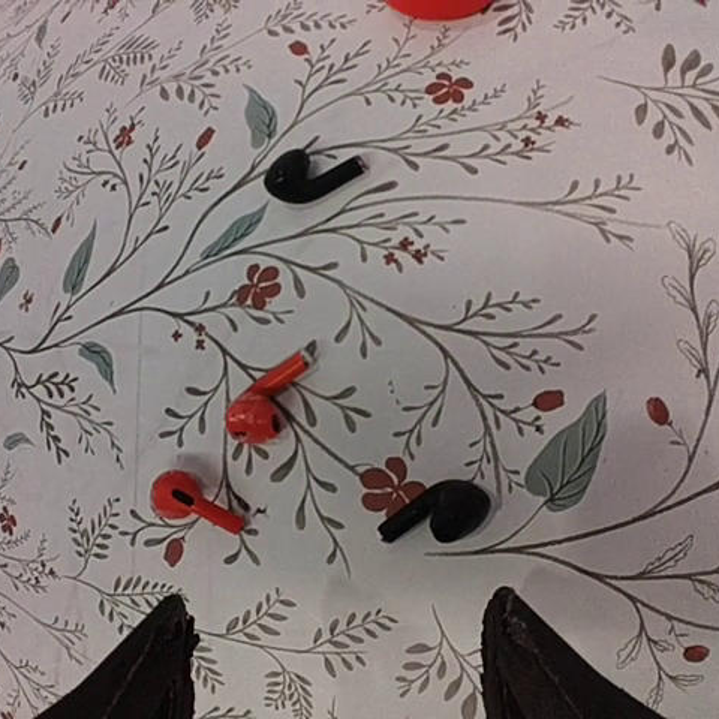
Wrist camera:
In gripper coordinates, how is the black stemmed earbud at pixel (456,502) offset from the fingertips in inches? 1.2 inches to the right, then 0.1 inches up, then 1.2 inches forward.
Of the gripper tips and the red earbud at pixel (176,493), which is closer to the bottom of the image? The gripper tips.
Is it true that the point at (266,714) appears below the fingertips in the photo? Yes.
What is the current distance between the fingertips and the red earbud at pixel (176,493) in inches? 2.8 inches.
